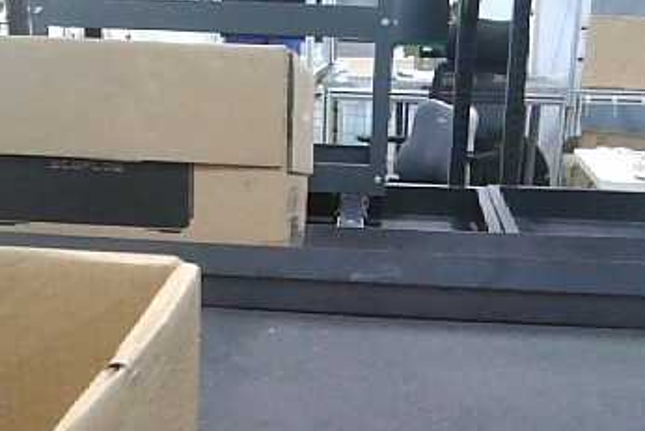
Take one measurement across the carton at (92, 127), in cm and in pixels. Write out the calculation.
Physical size ~ 22.0 cm
Opposite edges: (88, 233), (97, 40)
Apparent size = sqrt((97 - 88)**2 + (233 - 40)**2) = 193 px
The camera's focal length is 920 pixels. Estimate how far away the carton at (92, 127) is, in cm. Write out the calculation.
Distance = focal length * physical size / apparent size = 920 * 22.0 / 193 = 104.9 cm
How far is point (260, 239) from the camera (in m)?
1.060
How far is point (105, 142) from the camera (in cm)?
102.6
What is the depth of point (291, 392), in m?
0.850
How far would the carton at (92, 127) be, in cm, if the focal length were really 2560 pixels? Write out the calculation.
Distance = focal length * physical size / apparent size = 2560 * 22.0 / 193 = 291.8 cm
